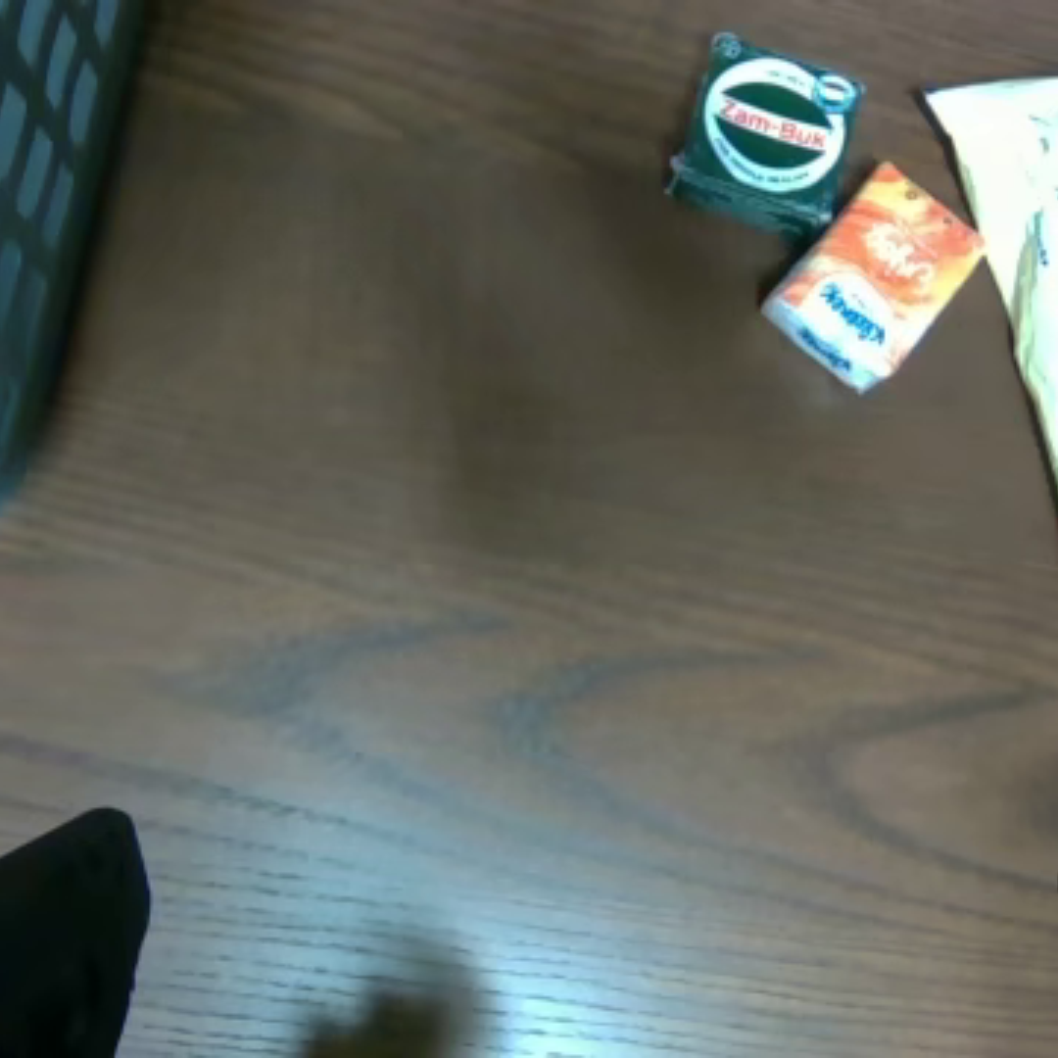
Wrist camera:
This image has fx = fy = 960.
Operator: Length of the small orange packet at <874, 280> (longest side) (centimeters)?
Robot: 7.5 centimeters
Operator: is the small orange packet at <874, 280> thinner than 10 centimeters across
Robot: Yes
